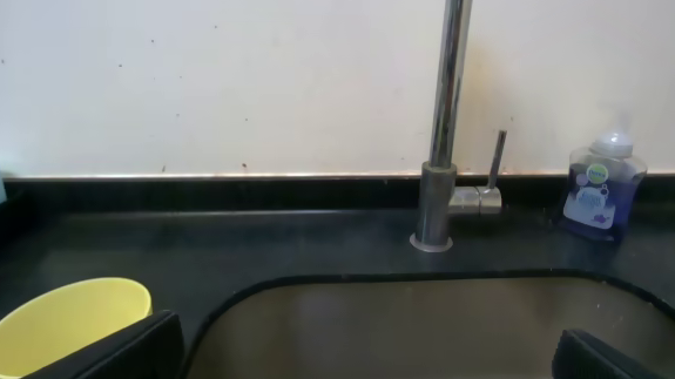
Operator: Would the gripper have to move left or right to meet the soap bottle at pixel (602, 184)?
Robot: right
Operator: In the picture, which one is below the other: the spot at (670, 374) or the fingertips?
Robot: The spot at (670, 374)
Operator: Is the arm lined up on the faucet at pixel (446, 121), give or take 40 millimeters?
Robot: Nope
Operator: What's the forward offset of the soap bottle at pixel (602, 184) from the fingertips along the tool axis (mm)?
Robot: 307
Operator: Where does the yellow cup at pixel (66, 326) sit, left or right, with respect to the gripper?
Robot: left
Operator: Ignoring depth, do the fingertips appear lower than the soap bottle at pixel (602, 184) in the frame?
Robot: Yep
